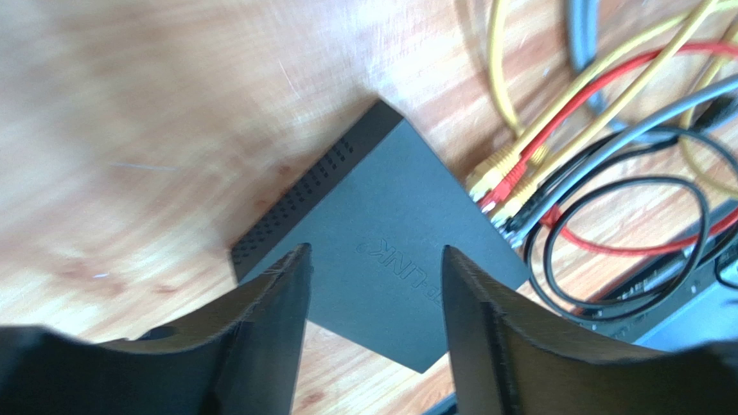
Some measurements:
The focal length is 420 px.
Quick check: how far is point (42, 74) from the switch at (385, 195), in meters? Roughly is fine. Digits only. 0.13
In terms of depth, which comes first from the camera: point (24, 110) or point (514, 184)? point (24, 110)
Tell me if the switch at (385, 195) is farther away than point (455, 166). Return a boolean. False
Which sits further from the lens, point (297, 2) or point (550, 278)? point (550, 278)
